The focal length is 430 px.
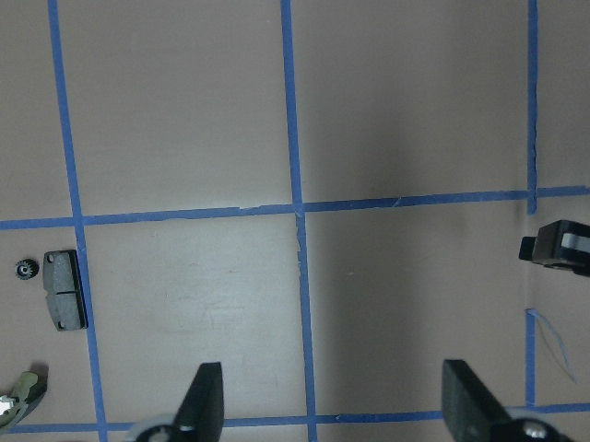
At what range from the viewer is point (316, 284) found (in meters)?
0.463

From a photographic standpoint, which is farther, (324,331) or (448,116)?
(324,331)

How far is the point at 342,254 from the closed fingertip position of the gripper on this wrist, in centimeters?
30.1

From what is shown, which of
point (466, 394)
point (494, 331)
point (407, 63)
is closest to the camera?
point (466, 394)

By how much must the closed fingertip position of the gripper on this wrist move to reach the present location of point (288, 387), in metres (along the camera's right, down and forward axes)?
(-0.023, 0.127, 0.318)

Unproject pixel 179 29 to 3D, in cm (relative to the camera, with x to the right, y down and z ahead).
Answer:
(-12.1, -19.8, 43.6)

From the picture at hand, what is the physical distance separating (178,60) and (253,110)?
0.304ft

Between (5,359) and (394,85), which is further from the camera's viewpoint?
(5,359)

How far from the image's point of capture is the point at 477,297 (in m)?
0.459

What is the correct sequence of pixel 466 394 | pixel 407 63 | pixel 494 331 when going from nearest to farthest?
pixel 466 394, pixel 407 63, pixel 494 331

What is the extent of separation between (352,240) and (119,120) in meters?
0.277

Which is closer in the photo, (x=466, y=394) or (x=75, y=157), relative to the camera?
(x=466, y=394)

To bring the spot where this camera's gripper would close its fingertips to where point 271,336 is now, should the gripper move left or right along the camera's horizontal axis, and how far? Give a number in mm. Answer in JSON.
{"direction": "left", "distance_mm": 41}

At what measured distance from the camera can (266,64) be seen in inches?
17.23

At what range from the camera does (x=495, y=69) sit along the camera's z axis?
1.412ft

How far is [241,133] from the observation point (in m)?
0.447

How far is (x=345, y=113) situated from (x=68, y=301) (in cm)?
35.9

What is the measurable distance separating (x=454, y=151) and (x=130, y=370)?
0.427m

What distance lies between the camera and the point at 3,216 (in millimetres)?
466

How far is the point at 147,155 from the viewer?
17.83 inches

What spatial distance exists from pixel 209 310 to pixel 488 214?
12.42 inches

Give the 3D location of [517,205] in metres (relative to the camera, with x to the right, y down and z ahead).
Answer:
(0.230, -0.018, 0.446)

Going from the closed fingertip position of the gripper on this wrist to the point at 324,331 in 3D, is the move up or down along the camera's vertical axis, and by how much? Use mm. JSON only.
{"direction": "down", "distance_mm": 63}

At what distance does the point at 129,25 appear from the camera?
438 millimetres

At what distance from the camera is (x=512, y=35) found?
1.397 ft

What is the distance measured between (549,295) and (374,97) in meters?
0.281

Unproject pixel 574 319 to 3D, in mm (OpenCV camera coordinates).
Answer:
(298, 104, 458)
